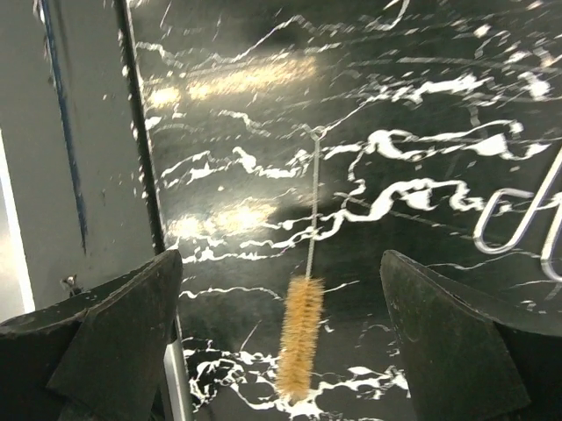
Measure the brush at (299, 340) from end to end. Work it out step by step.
True size ≈ 10.2 cm
Endpoints: (292, 401), (307, 277)
Size in pixels = sqrt((307 - 292)^2 + (401 - 277)^2) = 125 px
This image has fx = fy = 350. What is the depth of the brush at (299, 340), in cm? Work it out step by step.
Depth = focal length * true size / size in pixels = 350 * 10.2 / 125 = 28.6 cm
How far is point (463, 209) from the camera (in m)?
0.246
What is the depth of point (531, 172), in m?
0.238
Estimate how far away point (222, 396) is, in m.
0.280
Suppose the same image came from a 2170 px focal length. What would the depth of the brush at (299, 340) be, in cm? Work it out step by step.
Depth = focal length * true size / size in pixels = 2170 * 10.2 / 125 = 177.1 cm
